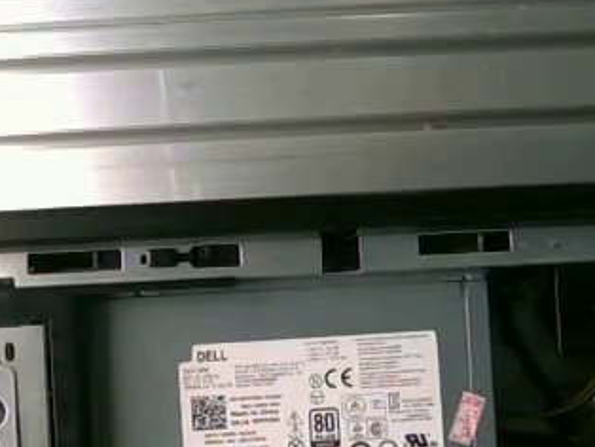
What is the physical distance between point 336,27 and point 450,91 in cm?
6.7

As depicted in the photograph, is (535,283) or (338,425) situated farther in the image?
(535,283)

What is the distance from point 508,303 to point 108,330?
0.23m

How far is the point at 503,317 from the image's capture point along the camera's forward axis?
1.230ft

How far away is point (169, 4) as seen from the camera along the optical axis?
0.40 meters

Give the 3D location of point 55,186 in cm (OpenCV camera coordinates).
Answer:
(-12.3, -1.8, 38.6)

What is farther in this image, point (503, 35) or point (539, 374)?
point (503, 35)

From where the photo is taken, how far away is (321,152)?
0.39 m

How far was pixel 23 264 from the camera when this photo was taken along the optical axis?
0.21m

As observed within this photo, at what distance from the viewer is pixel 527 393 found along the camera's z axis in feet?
1.21

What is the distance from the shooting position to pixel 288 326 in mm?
221

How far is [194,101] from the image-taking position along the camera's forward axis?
1.296ft

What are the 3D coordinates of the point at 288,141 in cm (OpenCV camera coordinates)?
(-0.4, -4.1, 39.3)

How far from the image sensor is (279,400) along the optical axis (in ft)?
0.71

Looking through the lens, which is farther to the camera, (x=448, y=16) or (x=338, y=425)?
(x=448, y=16)

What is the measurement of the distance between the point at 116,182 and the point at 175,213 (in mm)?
184

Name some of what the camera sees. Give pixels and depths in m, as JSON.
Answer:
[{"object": "labelled power supply", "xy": [277, 417], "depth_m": 0.217}]

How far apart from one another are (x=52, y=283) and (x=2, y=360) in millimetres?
26
